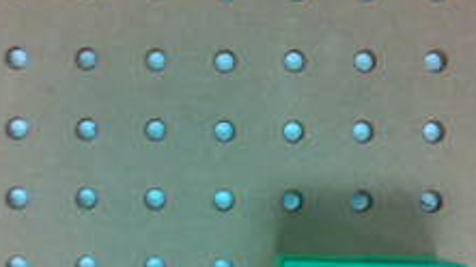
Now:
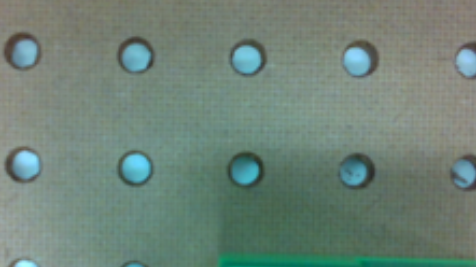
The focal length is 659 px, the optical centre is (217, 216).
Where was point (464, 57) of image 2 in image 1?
[428, 128]
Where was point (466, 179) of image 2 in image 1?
[430, 206]
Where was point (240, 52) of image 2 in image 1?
[288, 127]
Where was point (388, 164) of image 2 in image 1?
[381, 197]
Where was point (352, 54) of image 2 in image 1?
[357, 128]
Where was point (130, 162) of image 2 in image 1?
[219, 196]
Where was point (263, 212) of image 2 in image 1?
[303, 227]
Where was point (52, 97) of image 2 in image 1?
[172, 158]
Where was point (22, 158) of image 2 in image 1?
[152, 194]
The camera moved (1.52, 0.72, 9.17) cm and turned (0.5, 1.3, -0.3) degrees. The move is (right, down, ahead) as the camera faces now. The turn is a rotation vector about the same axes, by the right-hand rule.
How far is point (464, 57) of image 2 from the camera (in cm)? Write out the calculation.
Same point in image 1: (428, 128)
Lens distortion: small
Without the rotation = (428, 128) rotated by (-0.5, -1.3, 0.3) degrees = (412, 135)
Disparity in y = 135 − 57 = 78 px
Pixels from centre = 135 − 216 = -81 px
Depth = (focal length × move down − pixels from centre × move ahead) / disparity = (659 × 0.72 − (-81) × 9.17) / 78 = (474.48 − (-742.77)) / 78 = 1217.25 / 78 = 15.6 cm
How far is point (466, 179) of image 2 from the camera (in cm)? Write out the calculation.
Same point in image 1: (430, 206)
Lens distortion: small
Without the rotation = (430, 206) rotated by (-0.5, -1.3, 0.3) degrees = (414, 213)
Disparity in x = 414 − 466 = -52 px
Pixels from centre = 414 − 217 = 197 px
Depth = (focal length × move right − pixels from centre × move ahead) / disparity = (659 × 1.52 − 197 × 9.17) / (-52) = (1001.68 − 1806.49) / (-52) = -804.81 / (-52) = 15.5 cm
